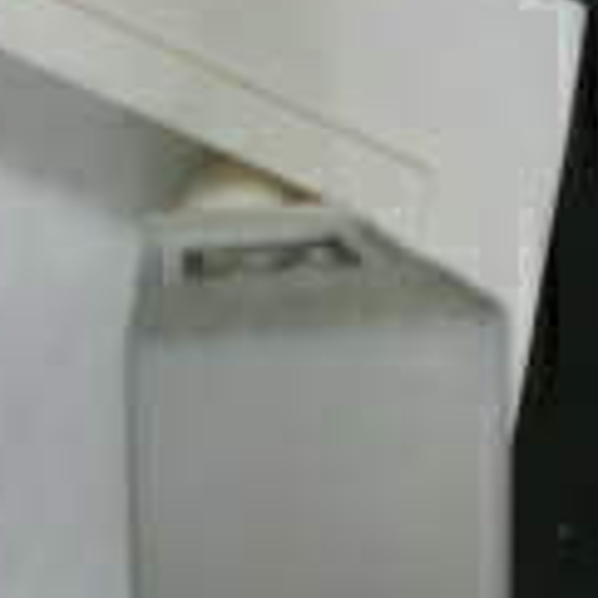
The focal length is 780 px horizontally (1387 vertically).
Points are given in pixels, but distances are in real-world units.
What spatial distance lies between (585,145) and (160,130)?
0.083 meters

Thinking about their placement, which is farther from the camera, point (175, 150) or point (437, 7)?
point (175, 150)

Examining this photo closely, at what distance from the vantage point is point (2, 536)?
15.4 cm

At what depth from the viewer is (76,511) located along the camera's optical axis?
0.155 metres

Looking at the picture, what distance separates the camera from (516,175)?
128 mm

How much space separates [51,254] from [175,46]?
0.044 meters

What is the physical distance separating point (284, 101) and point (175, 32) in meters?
0.018

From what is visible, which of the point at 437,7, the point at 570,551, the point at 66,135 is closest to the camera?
the point at 437,7

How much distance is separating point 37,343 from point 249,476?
0.325 feet

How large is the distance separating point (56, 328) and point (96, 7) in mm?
46

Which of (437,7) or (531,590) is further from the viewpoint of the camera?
(531,590)

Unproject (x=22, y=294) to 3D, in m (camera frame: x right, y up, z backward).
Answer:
(-0.054, 0.001, -0.149)

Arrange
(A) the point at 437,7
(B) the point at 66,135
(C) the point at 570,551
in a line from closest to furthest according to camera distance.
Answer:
1. (A) the point at 437,7
2. (B) the point at 66,135
3. (C) the point at 570,551

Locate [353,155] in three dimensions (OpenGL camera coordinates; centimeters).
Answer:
(0.9, 1.3, -12.5)

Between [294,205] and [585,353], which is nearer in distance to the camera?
[294,205]

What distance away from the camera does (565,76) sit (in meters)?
0.127

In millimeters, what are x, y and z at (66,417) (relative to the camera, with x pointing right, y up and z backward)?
(-46, -13, -152)

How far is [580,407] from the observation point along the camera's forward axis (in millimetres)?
164

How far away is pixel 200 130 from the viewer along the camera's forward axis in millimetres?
122

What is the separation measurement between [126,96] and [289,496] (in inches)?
2.68

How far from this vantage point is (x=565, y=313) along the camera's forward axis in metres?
0.161

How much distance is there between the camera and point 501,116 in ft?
0.415

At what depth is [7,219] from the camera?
14.7cm
